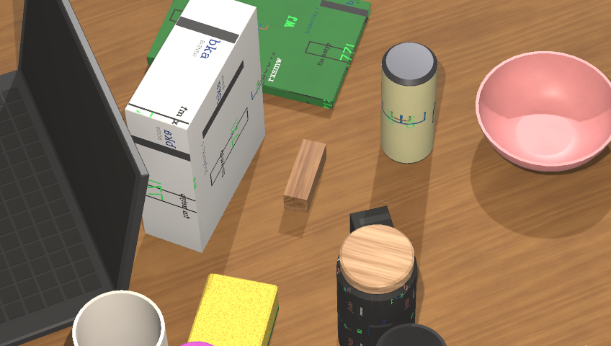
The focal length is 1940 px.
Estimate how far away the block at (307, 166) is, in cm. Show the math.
Actual size ≈ 7.4 cm
Opposite edges: (293, 210), (316, 142)
Apparent size = √((316 - 293)² + (210 - 142)²) = 72 px
Depth = focal length × actual size / apparent size = 1940 × 7.4 / 72 = 199.4 cm
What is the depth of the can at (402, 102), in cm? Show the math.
Actual size ≈ 5.2 cm
Opposite edges: (381, 102), (435, 103)
Apparent size = √((435 - 381)² + (103 - 102)²) = 54 px
Depth = focal length × actual size / apparent size = 1940 × 5.2 / 54 = 186.8 cm
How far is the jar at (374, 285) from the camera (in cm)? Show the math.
Actual size ≈ 7.0 cm
Opposite edges: (336, 285), (416, 285)
Apparent size = 416 - 336 = 80 px
Depth = focal length × actual size / apparent size = 1940 × 7.0 / 80 = 169.8 cm
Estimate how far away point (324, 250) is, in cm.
187.3
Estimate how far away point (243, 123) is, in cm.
186.8
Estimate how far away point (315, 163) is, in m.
1.904
